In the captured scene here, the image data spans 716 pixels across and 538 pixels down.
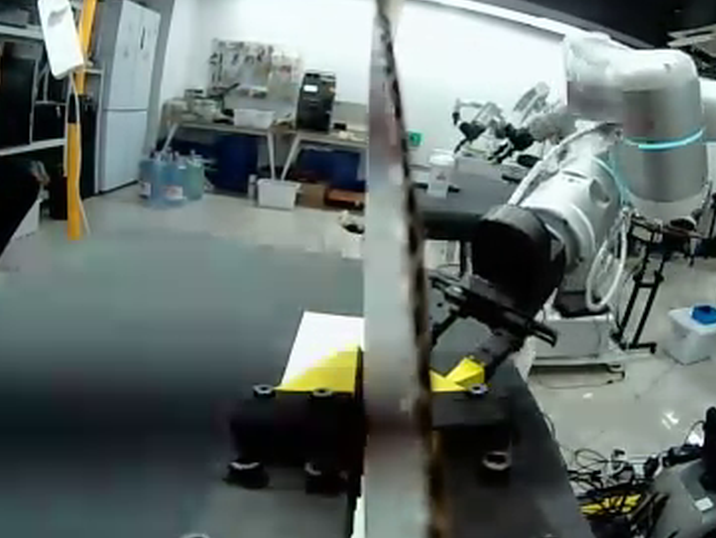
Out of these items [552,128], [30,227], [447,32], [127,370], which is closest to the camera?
[127,370]

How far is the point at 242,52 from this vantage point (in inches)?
173.34

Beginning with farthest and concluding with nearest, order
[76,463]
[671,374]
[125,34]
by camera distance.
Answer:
[125,34] → [671,374] → [76,463]

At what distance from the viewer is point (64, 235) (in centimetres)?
243.0

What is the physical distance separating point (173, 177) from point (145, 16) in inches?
72.02

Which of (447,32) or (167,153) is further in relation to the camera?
(447,32)

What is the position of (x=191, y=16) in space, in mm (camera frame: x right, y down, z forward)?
(-2086, -2967, 4125)

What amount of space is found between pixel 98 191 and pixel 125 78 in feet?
3.81

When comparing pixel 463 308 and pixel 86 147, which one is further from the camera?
pixel 86 147

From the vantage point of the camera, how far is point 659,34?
387.7 centimetres

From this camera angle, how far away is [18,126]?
7.150ft

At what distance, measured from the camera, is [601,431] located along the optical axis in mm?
1386

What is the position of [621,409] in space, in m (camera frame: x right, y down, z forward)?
(1.136, 0.674, 1.514)

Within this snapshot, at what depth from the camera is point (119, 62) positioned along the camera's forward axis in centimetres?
321.0

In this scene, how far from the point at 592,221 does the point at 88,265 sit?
0.67 m

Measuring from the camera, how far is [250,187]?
13.854 ft

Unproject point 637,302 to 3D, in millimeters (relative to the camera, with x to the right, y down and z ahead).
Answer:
(2001, 327, 2547)

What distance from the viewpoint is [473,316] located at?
359mm

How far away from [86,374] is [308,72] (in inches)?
188.05

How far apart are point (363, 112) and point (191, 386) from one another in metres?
4.64

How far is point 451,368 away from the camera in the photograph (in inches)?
18.06

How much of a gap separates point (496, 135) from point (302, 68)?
323.3 centimetres

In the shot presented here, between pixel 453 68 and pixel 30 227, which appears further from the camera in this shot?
pixel 453 68
